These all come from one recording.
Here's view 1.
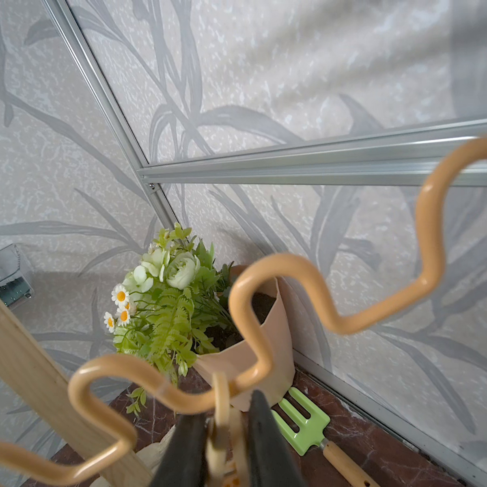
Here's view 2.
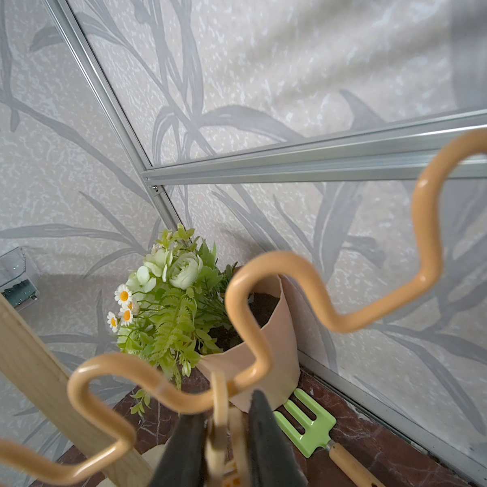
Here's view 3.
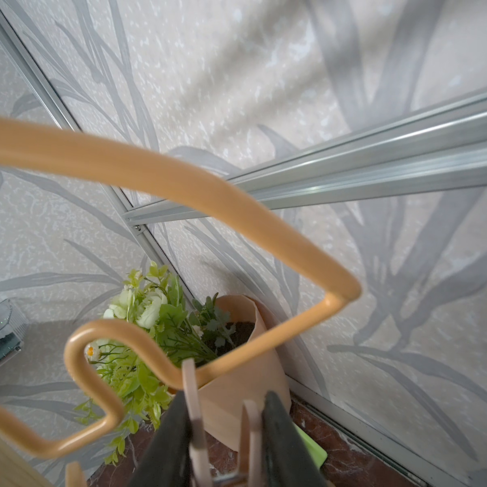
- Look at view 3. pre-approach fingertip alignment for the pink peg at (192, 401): 0.010 metres to the left, 0.011 metres up
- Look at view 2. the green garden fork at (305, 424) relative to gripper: 0.128 metres to the right, 0.345 metres down, 0.211 metres forward
